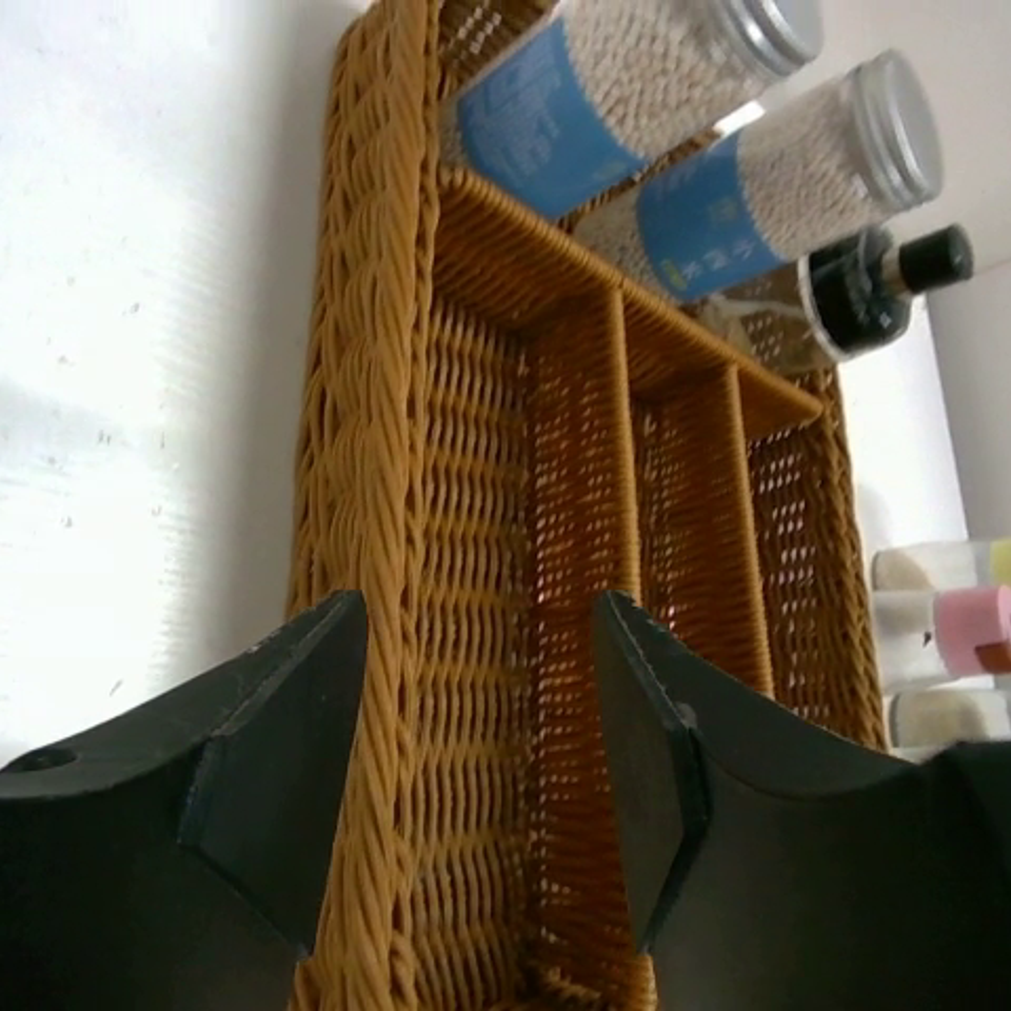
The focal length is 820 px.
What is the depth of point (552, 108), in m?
0.263
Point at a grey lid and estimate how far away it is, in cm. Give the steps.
Position in the image: (894, 121)
Opposite edges: (882, 54), (911, 207)
Size in pixels = √((911 − 882)² + (207 − 54)²) = 156 px
True size ≈ 5.6 cm
Depth = focal length × true size ÷ size in pixels = 820 × 5.6 ÷ 156 = 29.4 cm
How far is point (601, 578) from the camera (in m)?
0.288
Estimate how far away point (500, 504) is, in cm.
31.5
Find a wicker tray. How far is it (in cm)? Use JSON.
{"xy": [521, 447], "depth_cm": 33.1}
